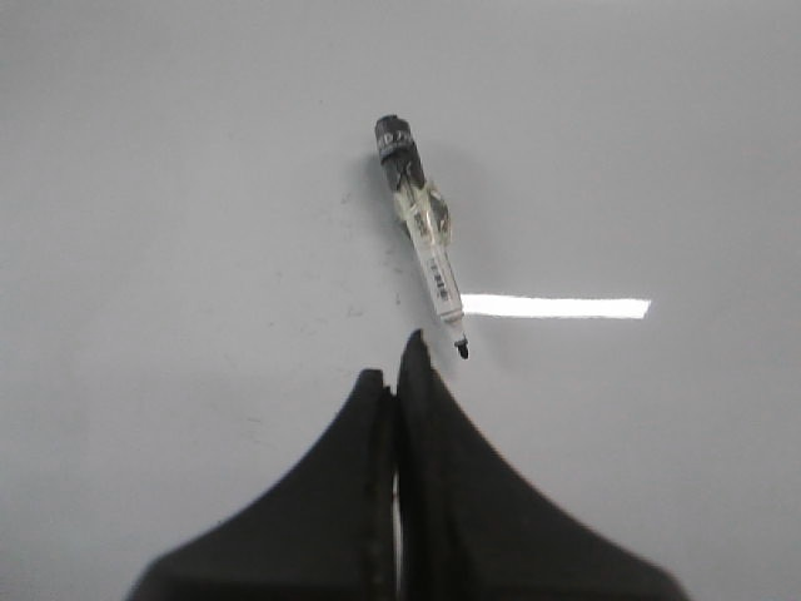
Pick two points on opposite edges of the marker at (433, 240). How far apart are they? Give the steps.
True size: about 11.2 cm
Endpoints: (384, 118), (464, 314)
Size in pixels = sqrt((464 - 384)^2 + (314 - 118)^2) = 212 px
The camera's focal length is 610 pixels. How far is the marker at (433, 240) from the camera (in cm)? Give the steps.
Distance = focal length * true size / size in pixels = 610 * 11.2 / 212 = 32.2 cm
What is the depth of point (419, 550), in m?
0.08
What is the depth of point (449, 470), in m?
0.08
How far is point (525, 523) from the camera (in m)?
0.07
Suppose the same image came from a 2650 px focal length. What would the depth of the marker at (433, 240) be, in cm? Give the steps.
Distance = focal length * true size / size in pixels = 2650 * 11.2 / 212 = 140.0 cm
